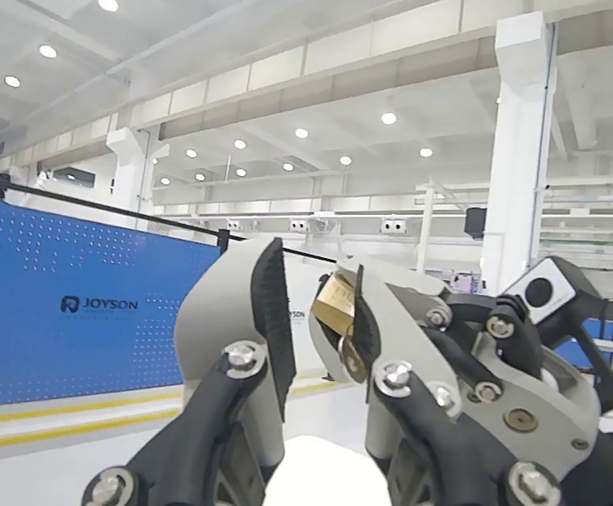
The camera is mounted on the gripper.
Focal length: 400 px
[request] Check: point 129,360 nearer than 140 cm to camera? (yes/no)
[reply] no
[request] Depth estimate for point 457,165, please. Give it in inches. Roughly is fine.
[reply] approximately 256 in
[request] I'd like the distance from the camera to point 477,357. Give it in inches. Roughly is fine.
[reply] approximately 6 in
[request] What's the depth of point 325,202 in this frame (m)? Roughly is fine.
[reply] approximately 7.48 m
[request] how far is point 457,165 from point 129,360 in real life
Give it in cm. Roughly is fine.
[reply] approximately 588 cm
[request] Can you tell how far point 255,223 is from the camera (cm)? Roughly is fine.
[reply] approximately 793 cm
